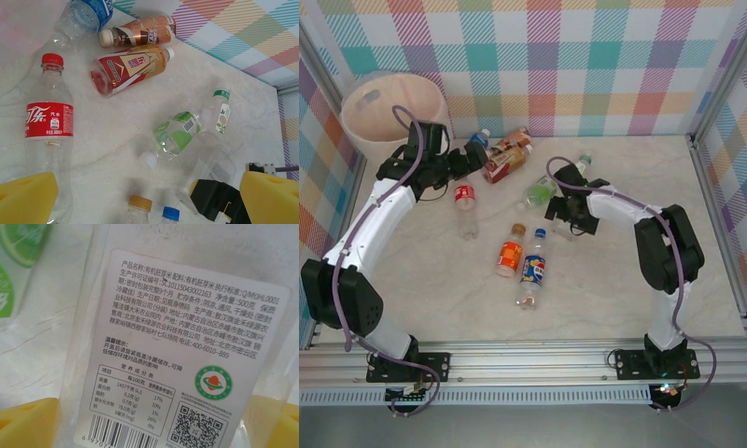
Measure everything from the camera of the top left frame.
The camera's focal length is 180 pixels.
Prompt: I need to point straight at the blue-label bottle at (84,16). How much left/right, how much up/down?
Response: 4.1 inches to the left, 3.3 inches up

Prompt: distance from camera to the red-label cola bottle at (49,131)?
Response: 9.3 inches

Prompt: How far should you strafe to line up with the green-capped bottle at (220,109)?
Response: 6.7 inches to the right

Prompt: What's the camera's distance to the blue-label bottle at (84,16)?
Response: 12.0 inches

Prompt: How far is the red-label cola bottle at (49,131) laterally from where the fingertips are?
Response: 5.0 inches to the left

